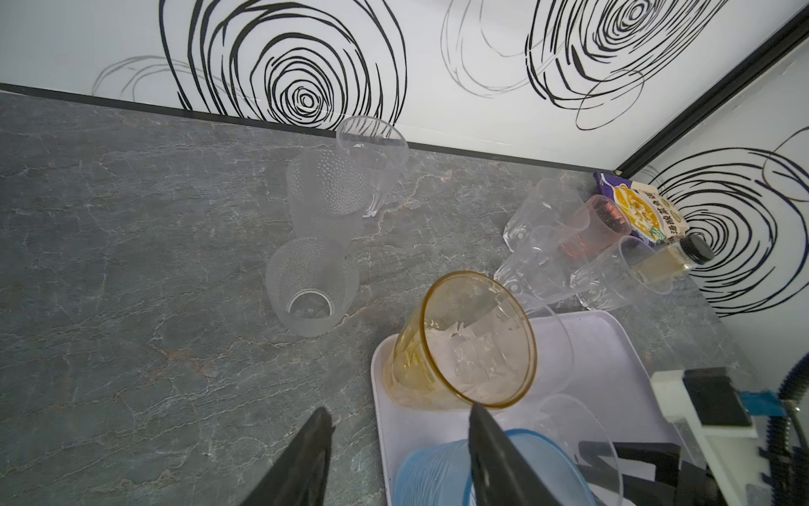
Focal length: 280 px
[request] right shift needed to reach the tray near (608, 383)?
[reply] yes
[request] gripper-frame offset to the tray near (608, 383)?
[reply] 27.4 cm to the right, 21.8 cm down and 19.8 cm forward
